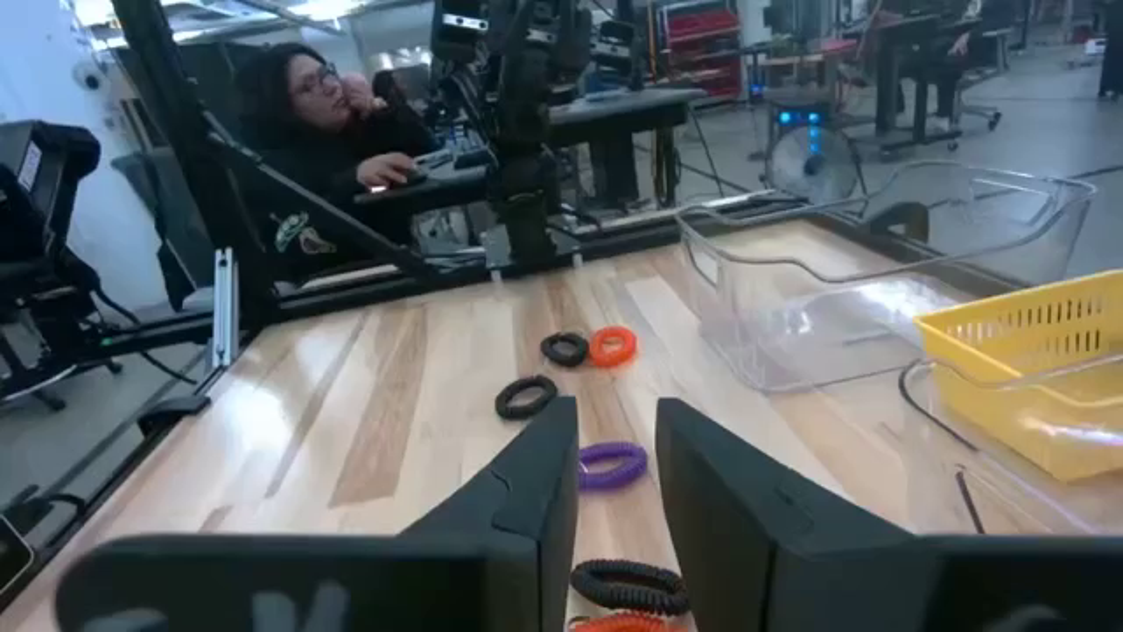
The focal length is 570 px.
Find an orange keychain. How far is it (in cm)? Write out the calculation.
Position in the image: (606, 357)
Endpoints: (590, 346), (636, 346)
Apparent size = 636 - 590 = 46 px
Actual size: about 4.0 cm
Distance = focal length * actual size / apparent size = 570 * 4.0 / 46 = 49.6 cm
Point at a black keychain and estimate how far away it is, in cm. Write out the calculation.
Position in the image: (509, 411)
Endpoints: (497, 414), (552, 381)
Apparent size = sqrt((552 - 497)^2 + (414 - 381)^2) = 64 px
Actual size: about 5.2 cm
Distance = focal length * actual size / apparent size = 570 * 5.2 / 64 = 46.3 cm
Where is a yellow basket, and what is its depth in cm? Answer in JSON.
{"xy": [1046, 327], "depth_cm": 36.9}
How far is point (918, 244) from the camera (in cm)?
57.9
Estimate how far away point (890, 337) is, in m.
0.448
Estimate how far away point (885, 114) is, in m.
3.945
